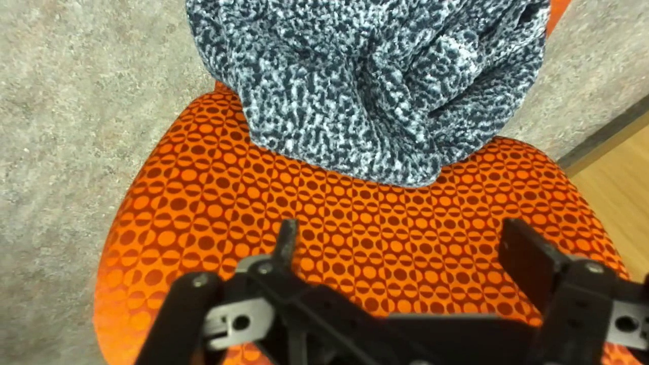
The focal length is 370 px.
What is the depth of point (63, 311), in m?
1.824
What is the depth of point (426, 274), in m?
0.335
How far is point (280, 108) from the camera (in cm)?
35.2
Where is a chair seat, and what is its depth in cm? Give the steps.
Pixel: (397, 247)
Edge pixels: (109, 231), (573, 185)
Apparent size = √((573 − 109)² + (231 − 185)²) = 466 px
Real size ≈ 45.9 cm
Distance from the camera = focal length × real size ÷ apparent size = 370 × 45.9 ÷ 466 = 36.4 cm
